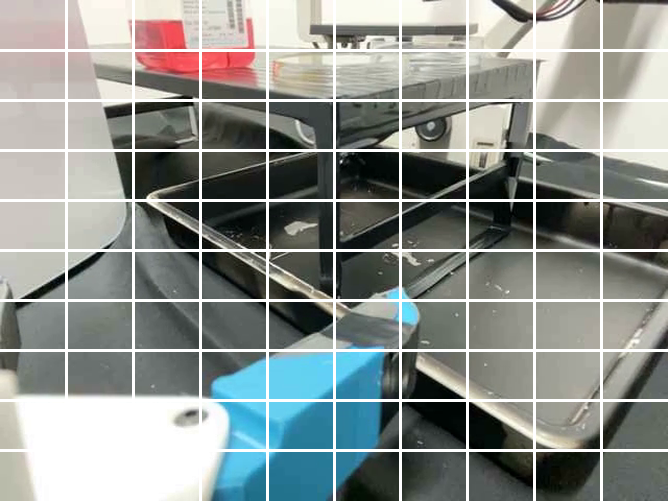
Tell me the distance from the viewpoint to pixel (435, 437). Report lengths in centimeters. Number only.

22.4

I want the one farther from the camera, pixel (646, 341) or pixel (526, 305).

pixel (526, 305)

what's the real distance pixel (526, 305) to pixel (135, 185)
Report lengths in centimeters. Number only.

45.0

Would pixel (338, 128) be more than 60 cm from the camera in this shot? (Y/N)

N

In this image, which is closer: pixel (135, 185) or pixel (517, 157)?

pixel (517, 157)

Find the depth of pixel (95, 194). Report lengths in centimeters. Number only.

38.4

